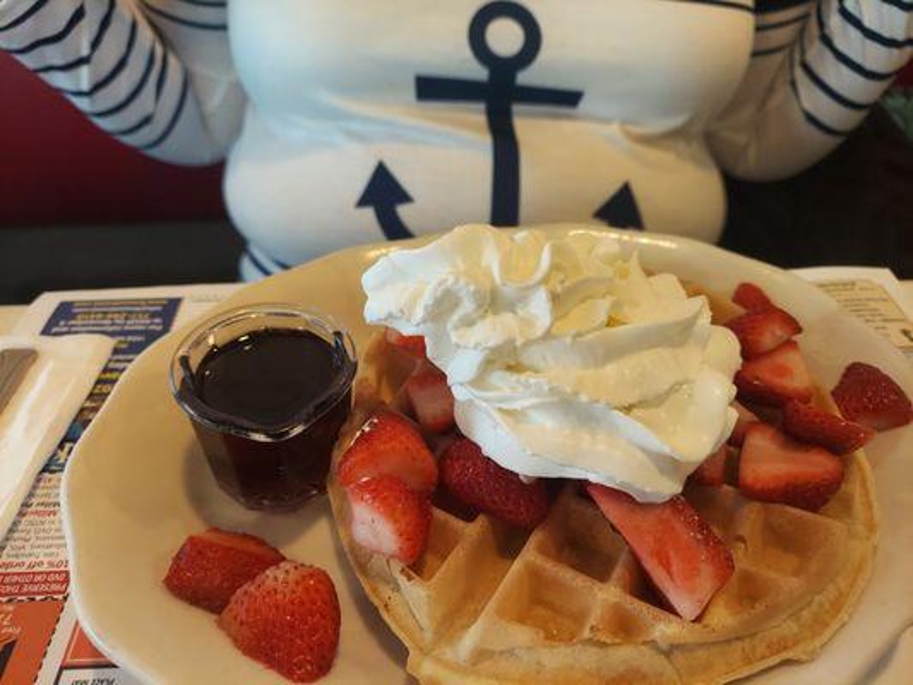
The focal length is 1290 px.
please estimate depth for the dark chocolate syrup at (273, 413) 0.355 m
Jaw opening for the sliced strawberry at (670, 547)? 0.019 m
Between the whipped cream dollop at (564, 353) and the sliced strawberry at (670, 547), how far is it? 0.054 m
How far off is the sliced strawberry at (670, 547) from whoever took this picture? 0.314 m
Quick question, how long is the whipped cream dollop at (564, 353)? 0.097 m
